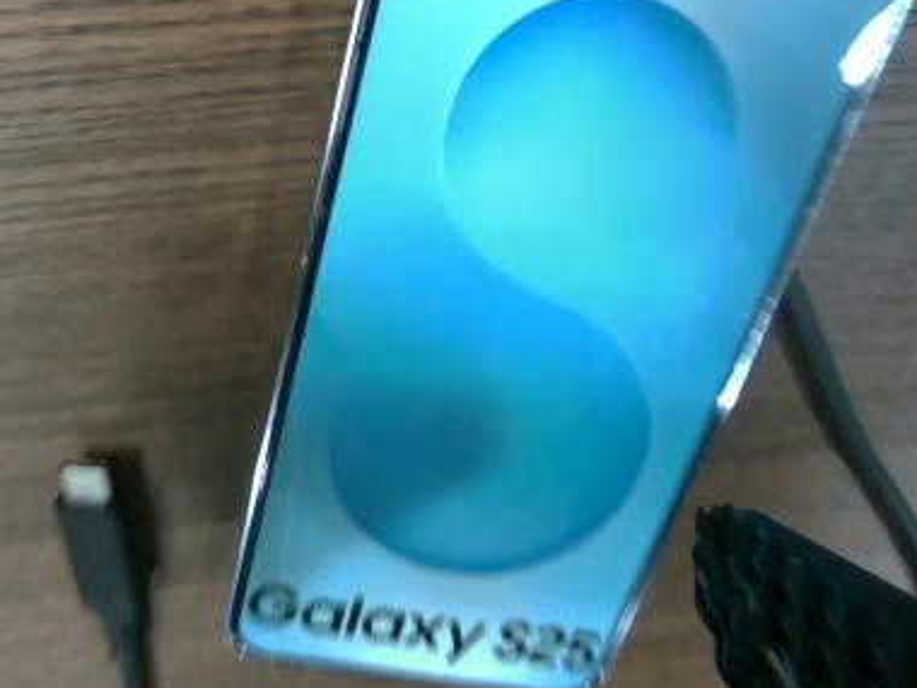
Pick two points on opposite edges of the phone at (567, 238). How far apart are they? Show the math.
Physical size ≈ 6.8 cm
Endpoints: (320, 185), (780, 285)
Size in pixels = sqrt((780 - 320)^2 + (285 - 185)^2) = 471 px
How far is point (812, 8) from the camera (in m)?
0.101
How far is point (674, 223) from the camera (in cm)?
10.9
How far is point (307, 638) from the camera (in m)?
0.135
